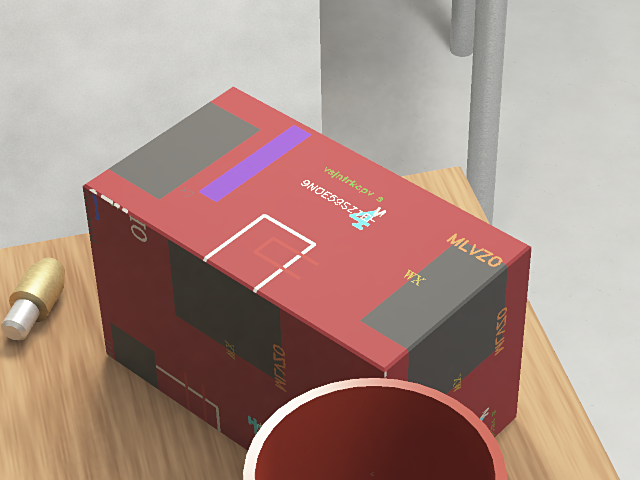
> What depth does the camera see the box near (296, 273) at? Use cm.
Approximately 51.8 cm
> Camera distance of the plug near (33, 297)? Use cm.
Approximately 60.9 cm
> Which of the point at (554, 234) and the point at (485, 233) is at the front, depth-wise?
The point at (485, 233)
